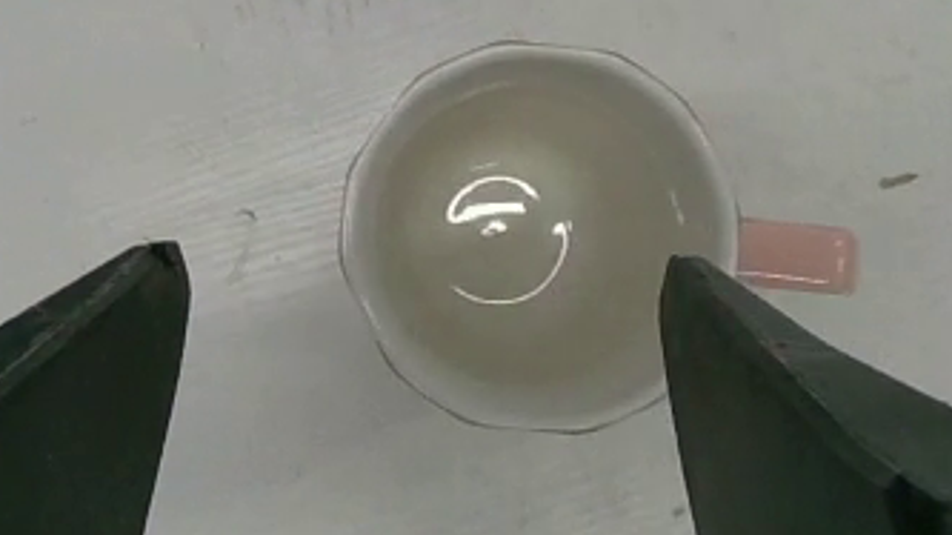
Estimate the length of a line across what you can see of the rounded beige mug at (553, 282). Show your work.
True size ≈ 8.0 cm
Edge pixels: (452, 410), (691, 111)
Size in the image = √((691 − 452)² + (410 − 111)²) = 383 px
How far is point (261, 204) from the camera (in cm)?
34.4
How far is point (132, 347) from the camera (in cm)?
13.0
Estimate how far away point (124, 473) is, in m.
0.127
